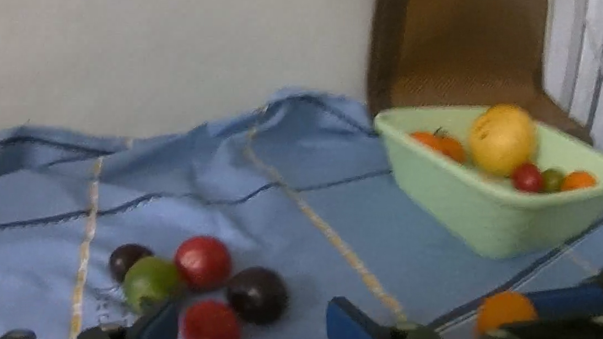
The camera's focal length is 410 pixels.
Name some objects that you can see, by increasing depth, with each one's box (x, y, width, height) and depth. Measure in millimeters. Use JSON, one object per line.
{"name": "dark purple tomato", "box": [226, 267, 62, 58], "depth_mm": 177}
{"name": "green tomato", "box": [122, 256, 62, 57], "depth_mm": 182}
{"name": "red cherry tomato", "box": [174, 236, 57, 54], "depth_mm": 197}
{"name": "dark purple tomato", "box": [109, 244, 44, 40], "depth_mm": 201}
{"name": "green tomato", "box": [542, 168, 23, 25], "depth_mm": 269}
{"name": "red cherry tomato", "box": [512, 163, 33, 30], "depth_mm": 271}
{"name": "yellow round fruit", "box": [469, 104, 68, 73], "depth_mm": 291}

